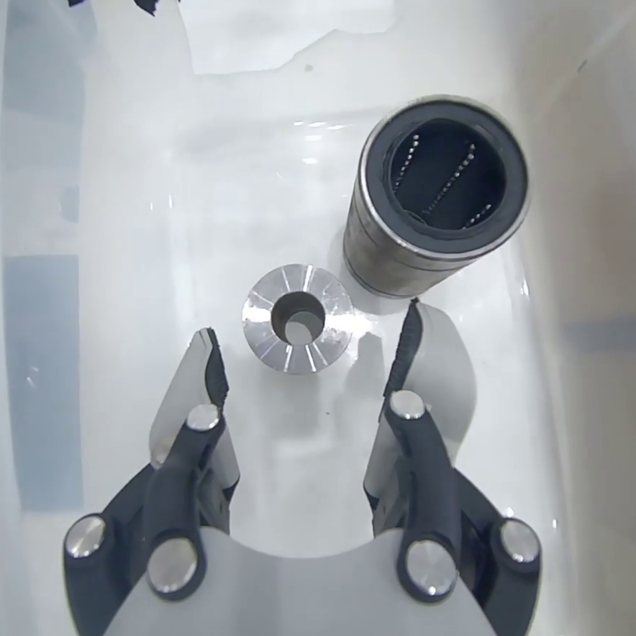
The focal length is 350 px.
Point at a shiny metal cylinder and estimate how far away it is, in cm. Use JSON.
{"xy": [439, 193], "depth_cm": 13.1}
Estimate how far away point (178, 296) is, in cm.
16.8
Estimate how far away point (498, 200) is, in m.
0.099
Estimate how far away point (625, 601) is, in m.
0.123
